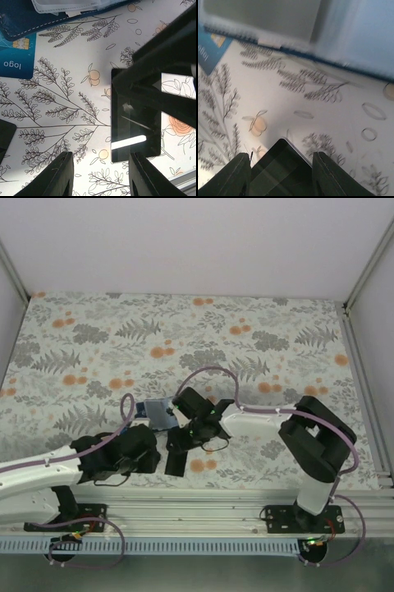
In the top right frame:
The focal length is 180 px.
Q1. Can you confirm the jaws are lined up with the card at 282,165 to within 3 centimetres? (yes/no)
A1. yes

